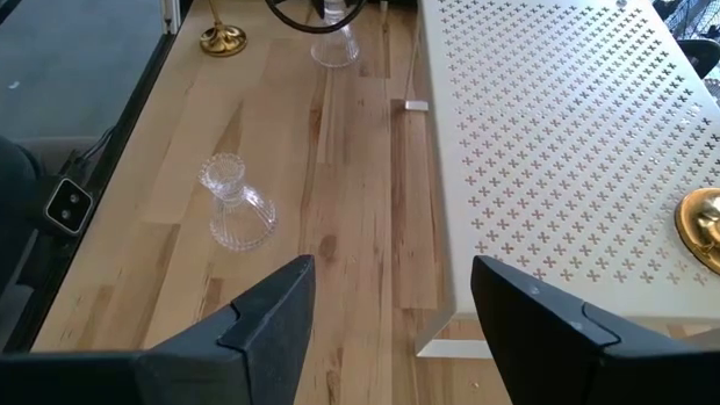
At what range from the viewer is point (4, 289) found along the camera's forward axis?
1.732 feet

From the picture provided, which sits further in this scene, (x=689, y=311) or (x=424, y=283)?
(x=424, y=283)

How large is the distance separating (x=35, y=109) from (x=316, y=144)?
1.49 metres

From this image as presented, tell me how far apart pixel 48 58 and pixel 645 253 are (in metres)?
2.03

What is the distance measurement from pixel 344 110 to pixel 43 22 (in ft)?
6.28

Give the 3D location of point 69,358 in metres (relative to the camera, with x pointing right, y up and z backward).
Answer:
(-0.027, -0.014, -0.035)

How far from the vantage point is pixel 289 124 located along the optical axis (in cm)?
47.4

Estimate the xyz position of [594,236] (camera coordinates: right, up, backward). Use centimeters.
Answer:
(14.4, -2.1, -22.9)

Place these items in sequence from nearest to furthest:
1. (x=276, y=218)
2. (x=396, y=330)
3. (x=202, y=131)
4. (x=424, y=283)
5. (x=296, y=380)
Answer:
(x=296, y=380), (x=396, y=330), (x=424, y=283), (x=276, y=218), (x=202, y=131)

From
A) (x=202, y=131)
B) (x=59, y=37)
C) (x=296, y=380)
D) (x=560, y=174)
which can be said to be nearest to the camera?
(x=296, y=380)

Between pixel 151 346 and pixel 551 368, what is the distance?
1.171 ft

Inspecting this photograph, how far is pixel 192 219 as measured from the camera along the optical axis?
0.40 metres

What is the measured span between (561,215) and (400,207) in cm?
19.8

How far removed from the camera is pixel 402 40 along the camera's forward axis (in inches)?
22.47

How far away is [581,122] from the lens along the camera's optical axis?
0.919 feet

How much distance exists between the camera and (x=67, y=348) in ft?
1.08

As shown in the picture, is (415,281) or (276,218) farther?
(276,218)

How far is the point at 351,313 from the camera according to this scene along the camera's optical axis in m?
0.35

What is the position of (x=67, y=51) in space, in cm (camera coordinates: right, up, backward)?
(-121.1, 62.5, -155.4)

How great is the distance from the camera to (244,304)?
73 millimetres

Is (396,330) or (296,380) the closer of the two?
(296,380)

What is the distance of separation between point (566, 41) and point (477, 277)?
1.058 feet

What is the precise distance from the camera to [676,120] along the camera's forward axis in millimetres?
284
